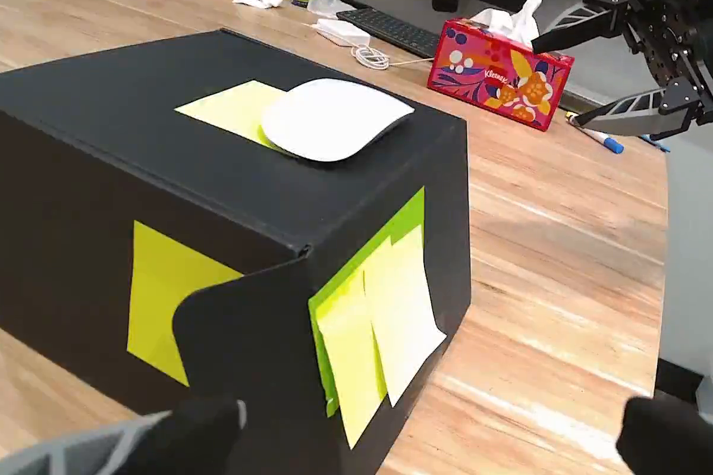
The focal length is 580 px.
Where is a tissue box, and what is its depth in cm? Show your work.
Position in the image: (481, 67)
Opposite edges: (437, 52), (560, 95)
Size in pixels = sqrt((560 - 437)^2 + (95 - 52)^2) = 130 px
True size: about 22.4 cm
Distance from the camera = focal length * true size / size in pixels = 580 * 22.4 / 130 = 99.9 cm
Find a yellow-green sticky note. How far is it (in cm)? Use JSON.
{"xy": [169, 272], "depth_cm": 25.2}
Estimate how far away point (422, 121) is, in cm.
38.2
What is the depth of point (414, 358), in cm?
32.4
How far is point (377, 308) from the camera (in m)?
0.286
